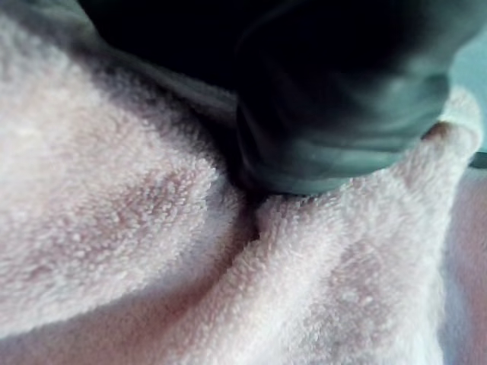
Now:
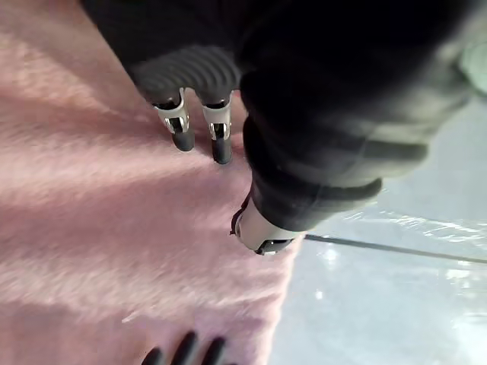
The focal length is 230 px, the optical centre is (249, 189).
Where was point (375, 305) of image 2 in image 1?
out of view
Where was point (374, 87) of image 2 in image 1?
on the gripper
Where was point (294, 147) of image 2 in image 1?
on the gripper
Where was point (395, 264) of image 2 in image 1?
out of view
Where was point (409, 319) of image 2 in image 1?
out of view
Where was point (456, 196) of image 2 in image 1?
out of view
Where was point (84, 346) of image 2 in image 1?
out of view
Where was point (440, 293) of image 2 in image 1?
out of view
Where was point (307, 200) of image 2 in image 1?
on the gripper
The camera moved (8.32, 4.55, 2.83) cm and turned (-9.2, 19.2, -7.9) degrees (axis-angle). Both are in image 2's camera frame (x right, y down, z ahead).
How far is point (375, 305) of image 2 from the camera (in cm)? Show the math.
In image 1: out of view, so can't triangulate
Depth ~ 30.4 cm
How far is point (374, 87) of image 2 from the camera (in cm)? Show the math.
In image 1: it moves with the camera, so can't triangulate
Depth ~ 4.5 cm
